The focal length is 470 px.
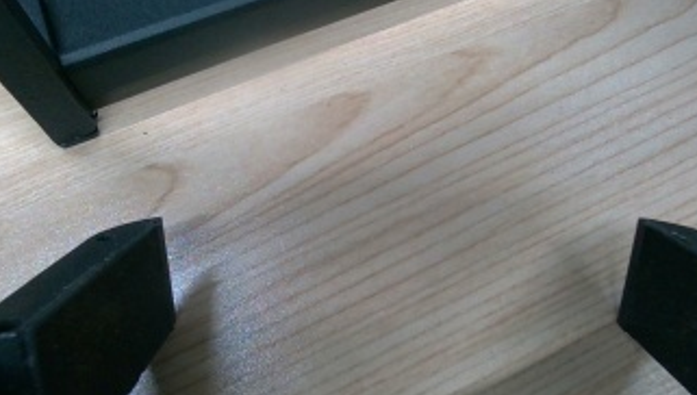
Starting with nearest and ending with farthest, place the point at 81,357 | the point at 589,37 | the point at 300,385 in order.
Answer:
1. the point at 81,357
2. the point at 300,385
3. the point at 589,37

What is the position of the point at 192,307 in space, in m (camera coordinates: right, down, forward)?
(-0.042, 0.029, 0.124)

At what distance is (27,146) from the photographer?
14.3cm

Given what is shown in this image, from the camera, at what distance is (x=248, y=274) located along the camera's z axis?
0.128m

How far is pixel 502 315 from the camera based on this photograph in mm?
125

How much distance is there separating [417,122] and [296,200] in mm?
46

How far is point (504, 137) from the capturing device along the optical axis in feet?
0.485

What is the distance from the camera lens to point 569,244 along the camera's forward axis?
0.438 ft

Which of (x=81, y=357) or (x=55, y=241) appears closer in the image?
(x=81, y=357)

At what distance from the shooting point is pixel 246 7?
0.142m

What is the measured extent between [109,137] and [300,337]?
86mm

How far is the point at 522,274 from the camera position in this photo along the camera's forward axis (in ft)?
0.426

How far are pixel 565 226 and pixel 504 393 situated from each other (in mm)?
51

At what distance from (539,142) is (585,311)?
0.053m

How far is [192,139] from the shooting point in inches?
5.72

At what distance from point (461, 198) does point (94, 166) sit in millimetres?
110

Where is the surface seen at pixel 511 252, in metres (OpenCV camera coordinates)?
(0.046, 0.016, 0.132)

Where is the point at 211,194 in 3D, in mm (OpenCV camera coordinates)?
(-40, -1, 138)

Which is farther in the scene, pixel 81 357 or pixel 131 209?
pixel 131 209

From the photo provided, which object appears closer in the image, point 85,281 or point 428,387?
point 85,281

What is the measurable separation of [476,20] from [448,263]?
9.1 centimetres

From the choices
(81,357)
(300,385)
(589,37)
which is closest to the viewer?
(81,357)

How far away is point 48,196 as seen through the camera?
0.137 m
